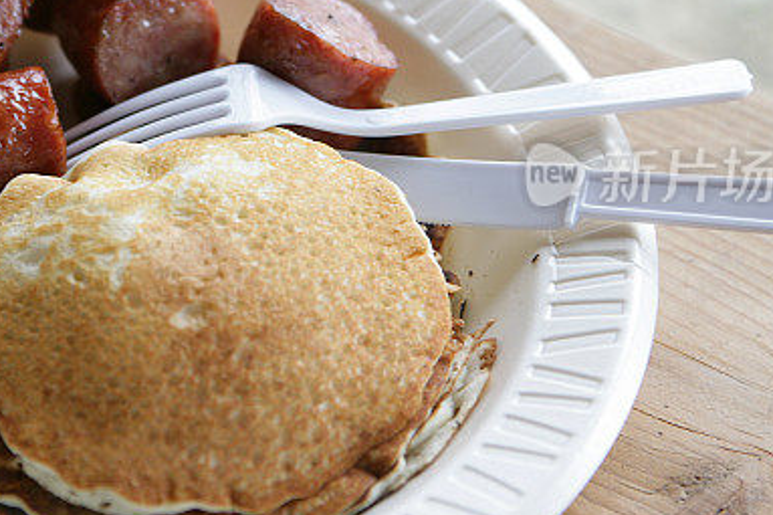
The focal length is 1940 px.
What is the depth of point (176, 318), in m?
0.34
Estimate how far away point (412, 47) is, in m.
0.42
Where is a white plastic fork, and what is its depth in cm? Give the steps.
Position in the image: (301, 108)
Opposite edges: (65, 138), (749, 89)
Apparent span = √((749 - 65)² + (138 - 89)²) = 686 px
Real span ≈ 13.8 cm
Depth = focal length · real span / apparent span = 1940 · 13.8 / 686 = 39.0 cm
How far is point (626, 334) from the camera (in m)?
0.34
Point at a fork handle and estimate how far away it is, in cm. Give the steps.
Position in the image: (556, 99)
Opposite edges: (305, 124), (753, 79)
Apparent span = √((753 - 305)² + (124 - 79)²) = 450 px
Real span ≈ 8.7 cm
Depth = focal length · real span / apparent span = 1940 · 8.7 / 450 = 37.5 cm
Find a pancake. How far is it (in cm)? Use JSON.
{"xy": [196, 324], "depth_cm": 33.7}
